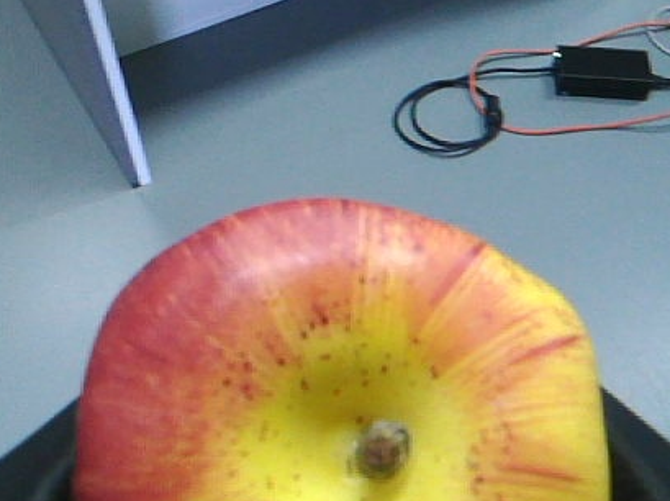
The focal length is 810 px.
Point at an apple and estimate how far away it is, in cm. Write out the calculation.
Location: (343, 437)
Edges: (79, 424), (603, 424)
Size in the image = 603 − 79 = 524 px
Actual size ≈ 5.9 cm
Distance = focal length × actual size / size in the image = 810 × 5.9 / 524 = 9.1 cm
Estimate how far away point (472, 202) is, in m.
1.379
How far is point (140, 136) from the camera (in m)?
1.419
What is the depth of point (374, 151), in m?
1.433
